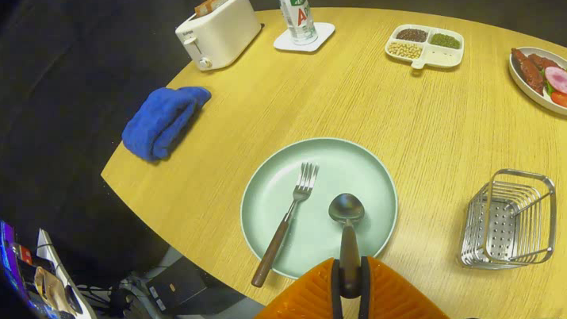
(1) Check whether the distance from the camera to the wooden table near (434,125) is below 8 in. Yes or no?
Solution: no
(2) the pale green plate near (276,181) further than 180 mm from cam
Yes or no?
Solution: yes
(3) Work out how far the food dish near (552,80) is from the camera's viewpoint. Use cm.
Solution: 24.8
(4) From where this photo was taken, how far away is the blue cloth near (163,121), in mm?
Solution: 473
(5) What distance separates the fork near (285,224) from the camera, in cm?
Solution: 30.7
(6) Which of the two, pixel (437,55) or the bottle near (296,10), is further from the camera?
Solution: bottle near (296,10)
